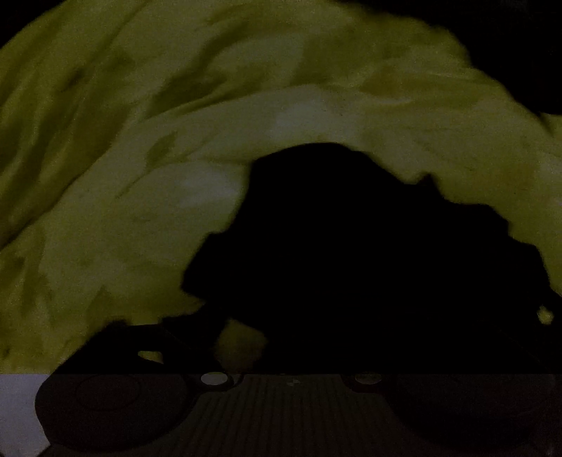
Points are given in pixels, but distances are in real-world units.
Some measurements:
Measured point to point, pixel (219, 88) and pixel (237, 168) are six centimetres apart.
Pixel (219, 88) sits fifteen centimetres from the camera.
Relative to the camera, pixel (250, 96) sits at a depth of sixteen centimetres.
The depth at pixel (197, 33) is thirteen centimetres.
